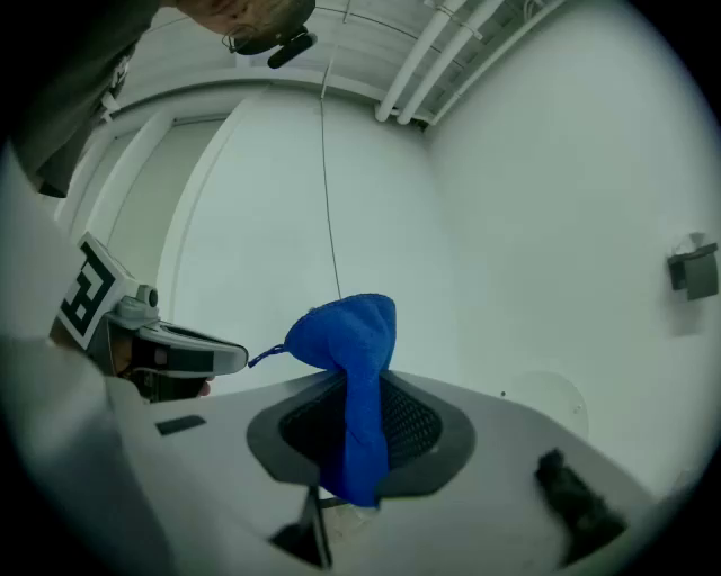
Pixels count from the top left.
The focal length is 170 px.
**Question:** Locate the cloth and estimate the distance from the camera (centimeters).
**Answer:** <352, 371>, 9.8 cm

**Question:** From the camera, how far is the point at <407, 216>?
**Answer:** about 93.9 cm

